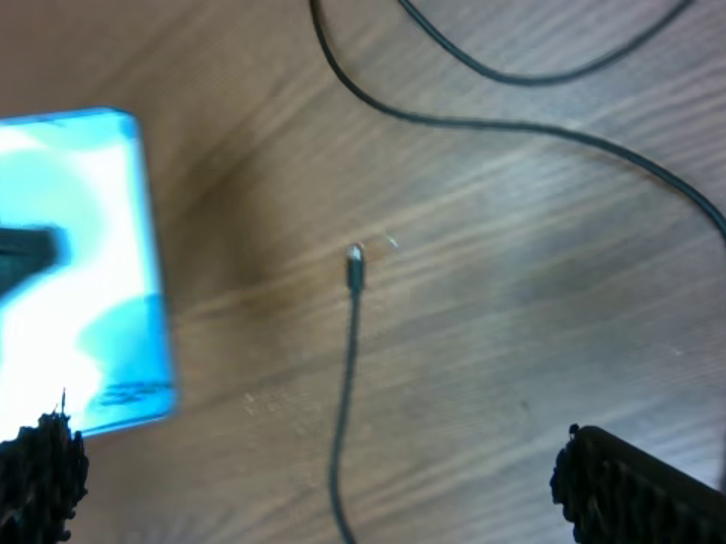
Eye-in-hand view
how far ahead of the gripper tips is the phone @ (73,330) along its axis 12.5 centimetres more.
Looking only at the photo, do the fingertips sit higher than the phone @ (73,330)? No.
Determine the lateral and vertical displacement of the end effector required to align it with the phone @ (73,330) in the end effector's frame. The sideways and vertical offset from the gripper's axis to the phone @ (73,330) is 12.3 centimetres to the left and 5.0 centimetres down.
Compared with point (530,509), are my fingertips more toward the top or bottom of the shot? The fingertips are closer to the top edge than point (530,509).
